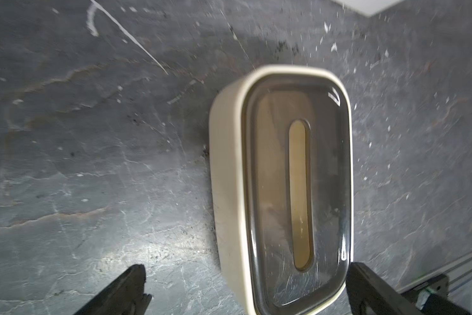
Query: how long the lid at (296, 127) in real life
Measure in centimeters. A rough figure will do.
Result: 19 centimeters
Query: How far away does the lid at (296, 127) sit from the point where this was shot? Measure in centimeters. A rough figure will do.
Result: 18 centimeters
